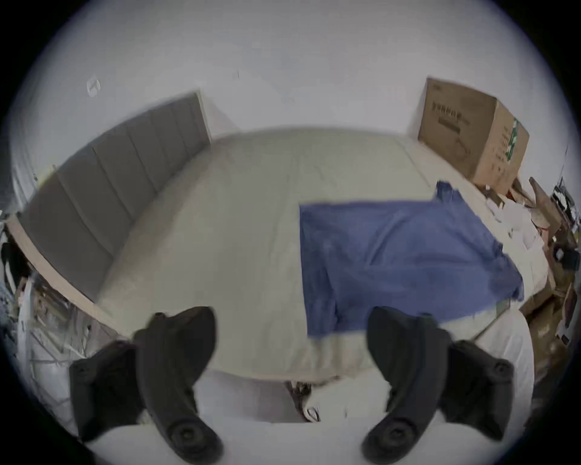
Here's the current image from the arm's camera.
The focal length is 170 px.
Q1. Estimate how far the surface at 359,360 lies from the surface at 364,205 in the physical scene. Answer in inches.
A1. The distance from the surface at 364,205 to the surface at 359,360 is 14.3 inches.

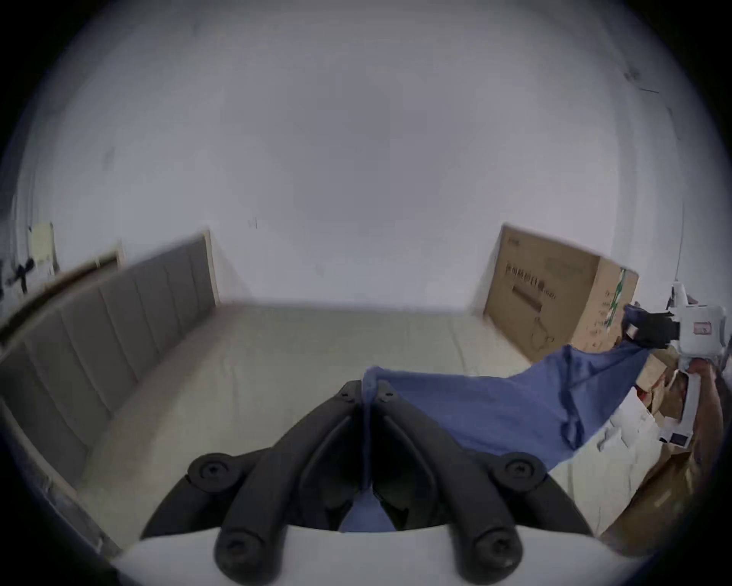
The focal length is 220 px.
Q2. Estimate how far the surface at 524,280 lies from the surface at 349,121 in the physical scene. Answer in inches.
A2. The distance from the surface at 349,121 to the surface at 524,280 is 41.8 inches.

